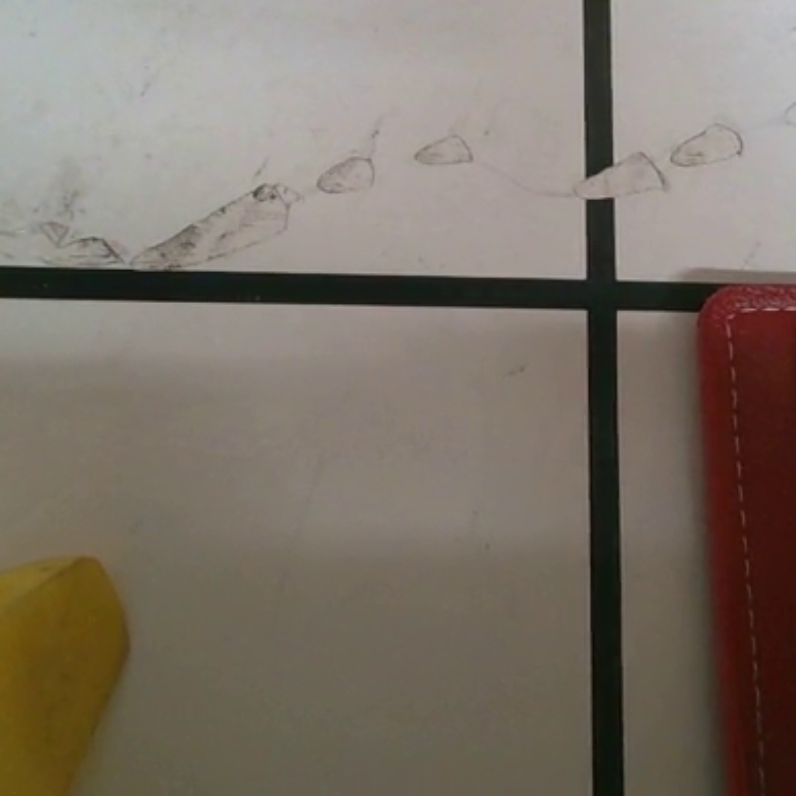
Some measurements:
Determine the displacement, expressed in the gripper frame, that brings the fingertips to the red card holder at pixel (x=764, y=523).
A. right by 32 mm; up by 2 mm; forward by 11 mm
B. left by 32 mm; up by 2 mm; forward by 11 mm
A.

